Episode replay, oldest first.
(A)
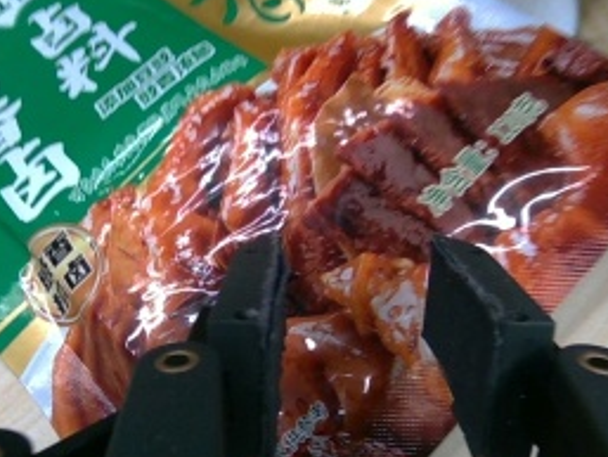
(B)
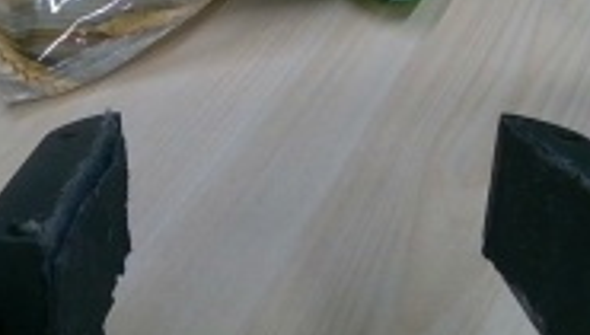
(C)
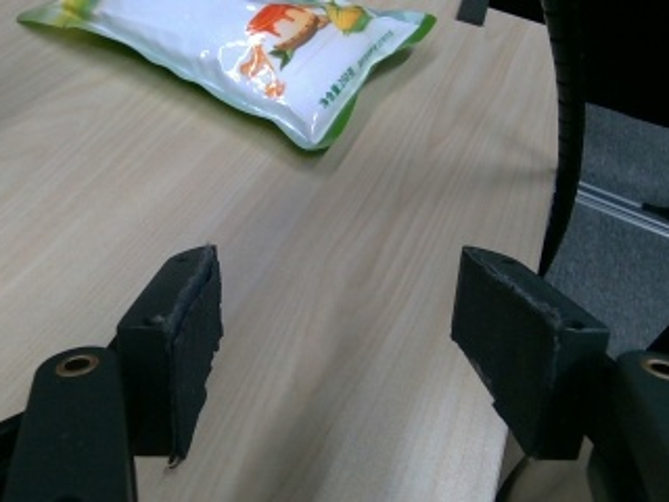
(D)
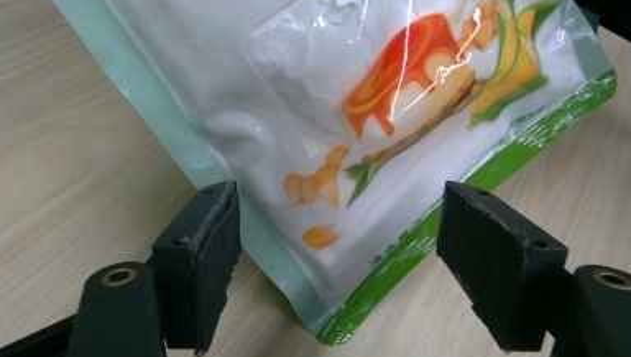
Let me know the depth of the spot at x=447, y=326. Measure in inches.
5.4 inches
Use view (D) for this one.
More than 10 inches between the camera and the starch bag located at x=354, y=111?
No
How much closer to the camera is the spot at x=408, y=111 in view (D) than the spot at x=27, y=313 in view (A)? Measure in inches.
0.8 inches
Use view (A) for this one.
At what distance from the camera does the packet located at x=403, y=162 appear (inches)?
5.1 inches
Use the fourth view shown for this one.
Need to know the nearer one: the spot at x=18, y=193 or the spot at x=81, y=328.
The spot at x=81, y=328
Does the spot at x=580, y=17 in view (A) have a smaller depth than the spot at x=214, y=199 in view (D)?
No
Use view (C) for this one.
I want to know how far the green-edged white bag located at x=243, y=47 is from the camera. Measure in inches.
9.4 inches
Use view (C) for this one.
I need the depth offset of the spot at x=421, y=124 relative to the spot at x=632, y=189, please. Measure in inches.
-39.8 inches
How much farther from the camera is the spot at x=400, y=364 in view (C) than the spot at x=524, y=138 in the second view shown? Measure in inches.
3.0 inches
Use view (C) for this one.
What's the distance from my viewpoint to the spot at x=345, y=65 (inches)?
9.9 inches
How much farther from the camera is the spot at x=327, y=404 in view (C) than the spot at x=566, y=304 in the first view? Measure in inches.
0.9 inches
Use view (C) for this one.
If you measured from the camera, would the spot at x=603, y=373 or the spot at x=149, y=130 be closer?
The spot at x=603, y=373
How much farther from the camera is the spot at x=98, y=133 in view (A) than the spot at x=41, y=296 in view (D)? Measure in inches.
1.3 inches
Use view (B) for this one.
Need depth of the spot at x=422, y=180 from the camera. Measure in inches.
8.3 inches
